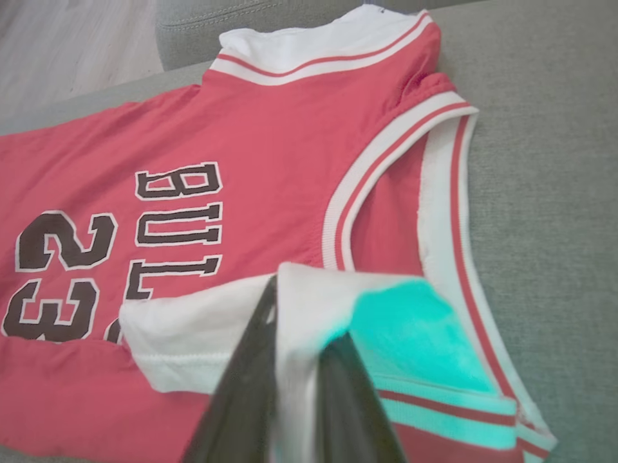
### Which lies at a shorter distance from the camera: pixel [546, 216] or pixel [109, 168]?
pixel [546, 216]

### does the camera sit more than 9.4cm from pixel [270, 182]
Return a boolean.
true

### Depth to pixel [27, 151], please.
27.6cm

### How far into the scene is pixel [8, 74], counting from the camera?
124.6cm

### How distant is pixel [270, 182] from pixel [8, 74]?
173.9cm

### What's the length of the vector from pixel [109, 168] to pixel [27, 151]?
13.2cm

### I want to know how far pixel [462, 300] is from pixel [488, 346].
2.0cm

